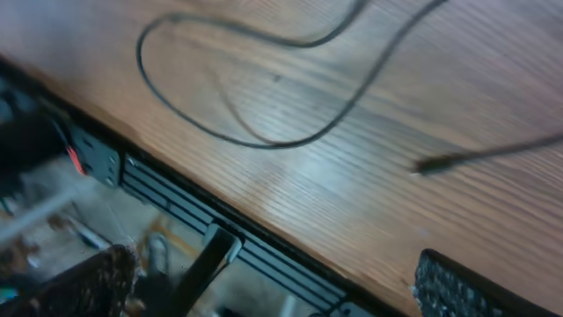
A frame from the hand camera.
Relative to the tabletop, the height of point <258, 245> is 1.8 centimetres.
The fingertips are 16.7 centimetres off the tabletop.
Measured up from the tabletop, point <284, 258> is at 1.7 centimetres.
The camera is 22.7 centimetres above the tabletop.
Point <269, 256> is 1.8 centimetres above the tabletop.
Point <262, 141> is 0.0 centimetres above the tabletop.
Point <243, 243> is 2.4 centimetres above the tabletop.
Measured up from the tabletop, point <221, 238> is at 3.3 centimetres.
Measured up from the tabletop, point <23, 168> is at 8.6 centimetres.
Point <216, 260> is 5.7 centimetres above the tabletop.
